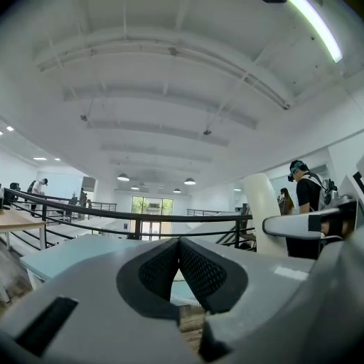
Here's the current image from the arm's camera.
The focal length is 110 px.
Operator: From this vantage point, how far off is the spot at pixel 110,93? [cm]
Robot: ~196.9 centimetres
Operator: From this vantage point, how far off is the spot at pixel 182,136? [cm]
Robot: ~381.7 centimetres
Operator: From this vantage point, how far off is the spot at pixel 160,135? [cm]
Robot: ~390.1 centimetres
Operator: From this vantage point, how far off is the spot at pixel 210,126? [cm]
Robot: ~339.7 centimetres
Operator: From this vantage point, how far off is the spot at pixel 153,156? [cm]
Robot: ~524.3 centimetres
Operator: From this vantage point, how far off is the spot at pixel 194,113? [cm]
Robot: ~288.9 centimetres
